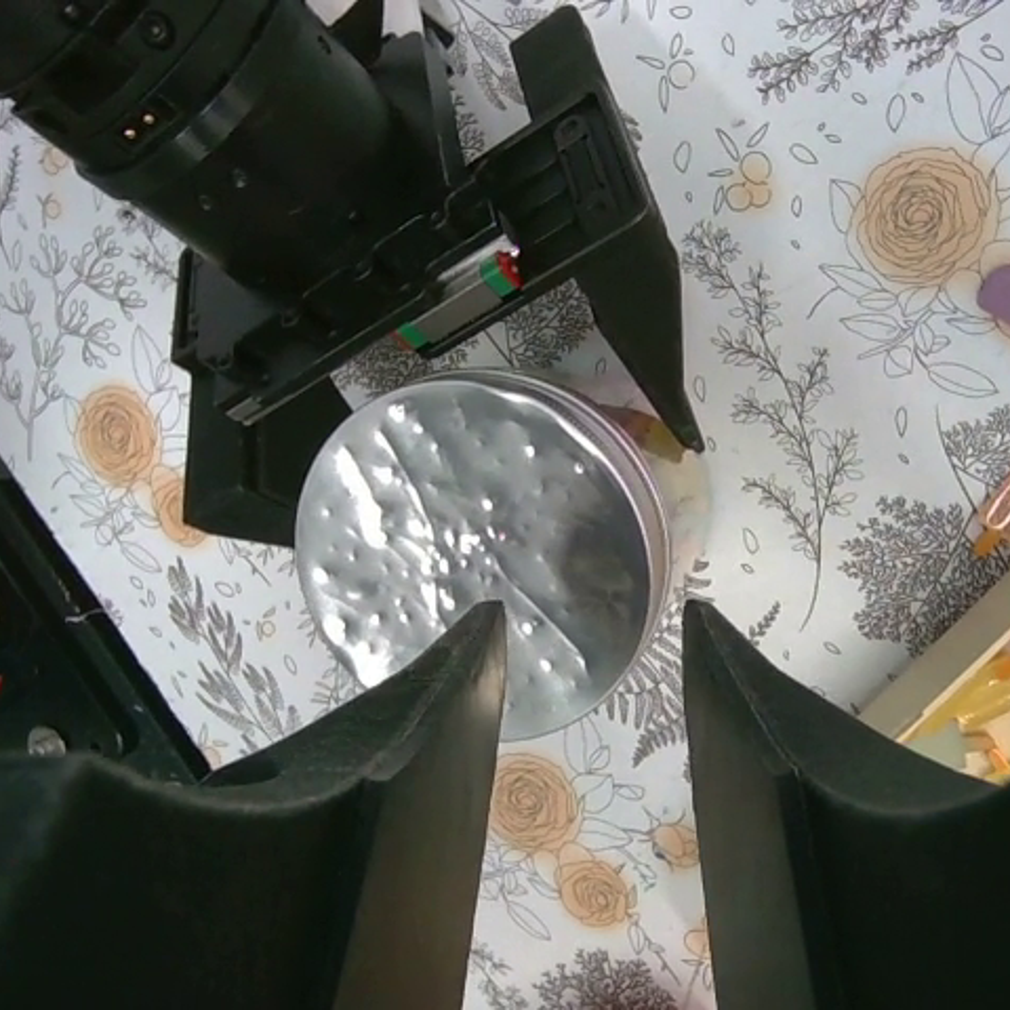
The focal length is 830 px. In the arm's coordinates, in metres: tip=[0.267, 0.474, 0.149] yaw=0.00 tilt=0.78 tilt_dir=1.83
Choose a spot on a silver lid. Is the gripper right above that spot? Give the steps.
Silver lid: pixel (476, 485)
Where the gripper would land: (626, 590)
Gap right in the image ≈ -0.032 m
Gap up in the image ≈ 0.022 m
Image right, in the arm's axes = (cos(yaw), sin(yaw)) = (cos(0.00), sin(0.00)) = (1.000, 0.000)
Image up, in the arm's axes = (-sin(yaw), cos(yaw)) = (0.000, 1.000)
Move = gap right × image right + gap up × image up = -0.032 × (1.000, 0.000) + 0.022 × (0.000, 1.000) = (-0.032, 0.022) m
Target = tip + move = (0.267, 0.474) + (-0.032, 0.022) = (0.235, 0.496) m
Length of the move = √((-0.032)² + 0.022²) = 0.039 m
Lined up (within 0.02 m)? 0.039 ≥ 0.02, so no
